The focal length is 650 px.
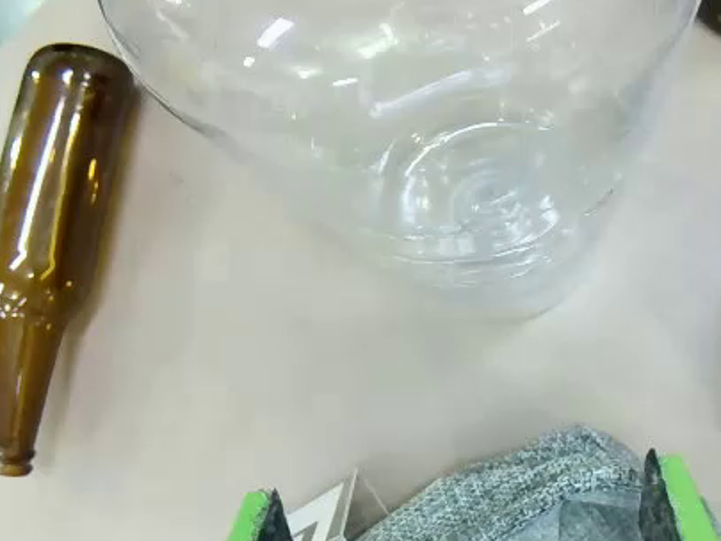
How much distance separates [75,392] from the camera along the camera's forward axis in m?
0.282

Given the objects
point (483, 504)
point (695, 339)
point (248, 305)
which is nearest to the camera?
point (483, 504)

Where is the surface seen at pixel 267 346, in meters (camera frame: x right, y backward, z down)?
(-0.038, -0.260, 0.031)

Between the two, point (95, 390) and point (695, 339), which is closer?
point (695, 339)

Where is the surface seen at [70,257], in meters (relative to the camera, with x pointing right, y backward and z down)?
(-0.126, -0.262, -0.007)

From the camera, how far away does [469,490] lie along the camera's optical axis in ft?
0.604

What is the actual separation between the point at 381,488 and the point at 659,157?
0.169 m

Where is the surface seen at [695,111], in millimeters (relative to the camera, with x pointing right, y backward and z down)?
(134, -230, -66)

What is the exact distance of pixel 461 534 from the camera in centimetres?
16.3

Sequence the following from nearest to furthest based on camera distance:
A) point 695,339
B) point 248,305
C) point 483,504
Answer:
point 483,504, point 695,339, point 248,305

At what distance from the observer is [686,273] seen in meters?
0.223

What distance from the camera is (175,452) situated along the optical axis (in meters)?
0.264

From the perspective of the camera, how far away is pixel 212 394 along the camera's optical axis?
0.263m

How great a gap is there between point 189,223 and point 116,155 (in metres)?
0.054

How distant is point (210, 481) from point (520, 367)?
5.36 inches

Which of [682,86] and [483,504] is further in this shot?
[682,86]

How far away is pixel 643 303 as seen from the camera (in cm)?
22.5

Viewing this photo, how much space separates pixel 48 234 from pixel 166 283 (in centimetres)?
5.7

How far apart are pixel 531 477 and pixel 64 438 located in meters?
0.222

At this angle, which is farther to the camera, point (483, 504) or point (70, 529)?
point (70, 529)

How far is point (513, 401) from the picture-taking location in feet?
0.761

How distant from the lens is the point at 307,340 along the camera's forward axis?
256 millimetres

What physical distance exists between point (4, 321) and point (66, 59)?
0.119 metres
